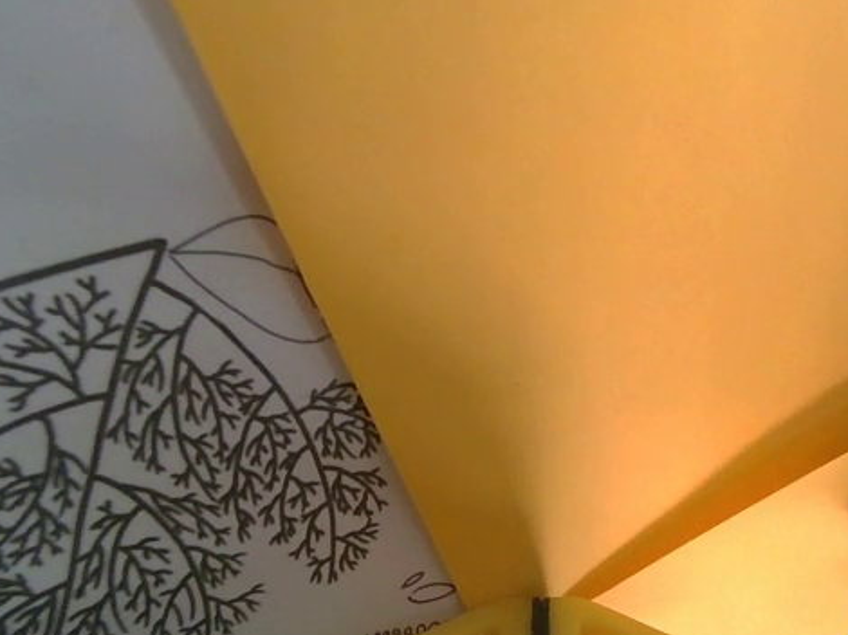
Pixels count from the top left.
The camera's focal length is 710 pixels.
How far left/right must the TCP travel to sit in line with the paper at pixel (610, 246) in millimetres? right 8
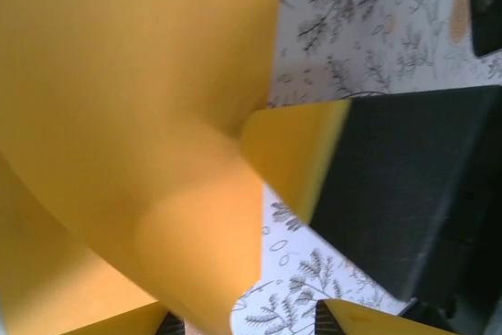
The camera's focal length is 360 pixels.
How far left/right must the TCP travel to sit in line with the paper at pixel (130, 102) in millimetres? left 34
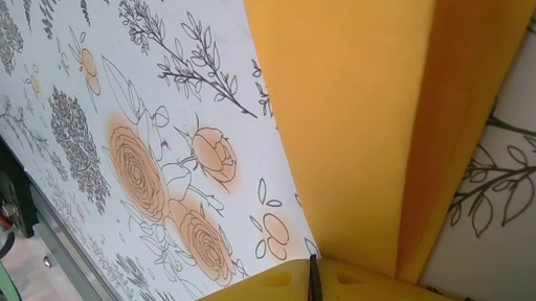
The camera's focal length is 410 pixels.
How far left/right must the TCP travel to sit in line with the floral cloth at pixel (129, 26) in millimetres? left 54
